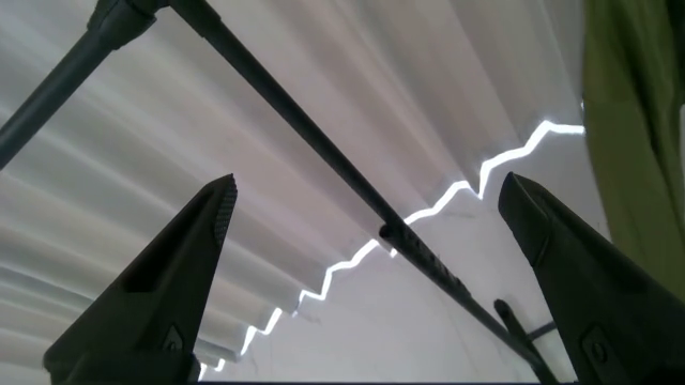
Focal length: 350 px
From where the camera stands, is point (593, 206) or point (341, 270) closer?

point (593, 206)

does point (470, 235) sit further than 1000mm away from the lens
Return a boolean.

true

Let me know the depth of point (374, 80). (in millimeters) Leave out the unit.

1060

Is point (128, 181) nearer to the point the photo was taken from than point (368, 285)? Return a boolean.

true

